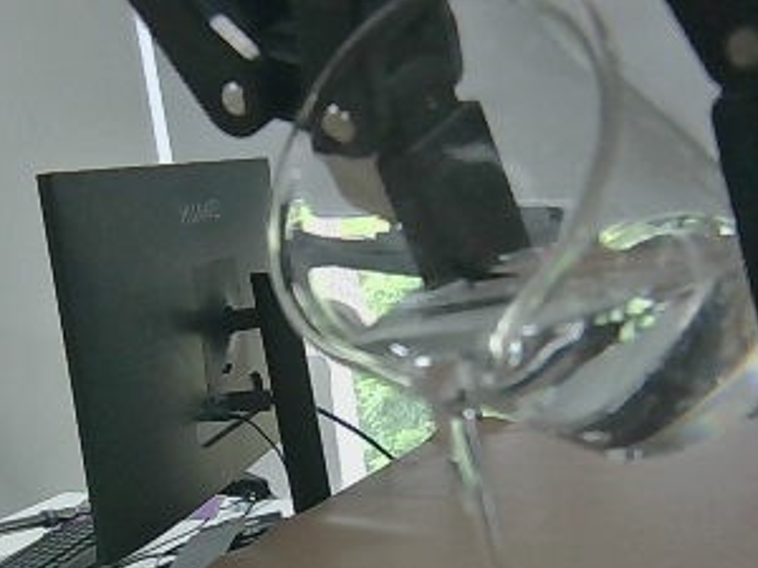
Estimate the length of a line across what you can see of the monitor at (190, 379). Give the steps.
Actual size ≈ 31.2 cm
Edges: (156, 167), (209, 496)
Size in pixels = √((209 - 156)² + (496 - 167)²) = 333 px
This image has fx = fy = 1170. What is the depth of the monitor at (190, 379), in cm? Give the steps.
Depth = focal length · actual size / size in pixels = 1170 · 31.2 / 333 = 109.6 cm
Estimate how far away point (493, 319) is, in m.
0.166
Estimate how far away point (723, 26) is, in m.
0.138
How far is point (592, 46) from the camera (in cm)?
14.3
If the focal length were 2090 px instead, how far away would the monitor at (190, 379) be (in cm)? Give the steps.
Depth = focal length · actual size / size in pixels = 2090 · 31.2 / 333 = 195.8 cm
